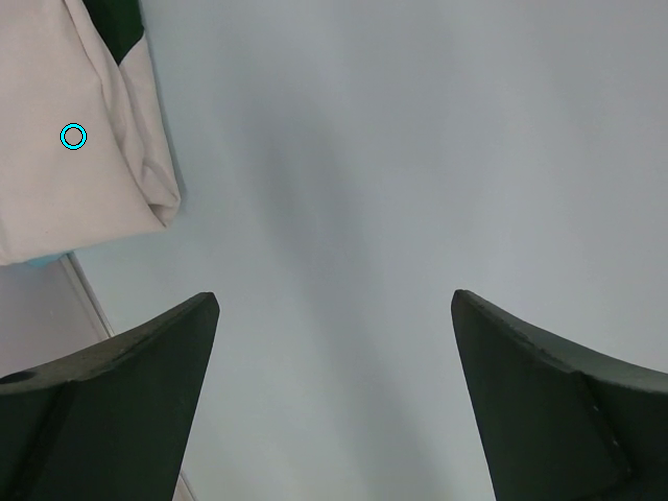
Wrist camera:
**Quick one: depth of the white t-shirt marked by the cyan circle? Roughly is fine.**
About 27 cm

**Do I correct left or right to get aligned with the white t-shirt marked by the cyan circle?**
Left

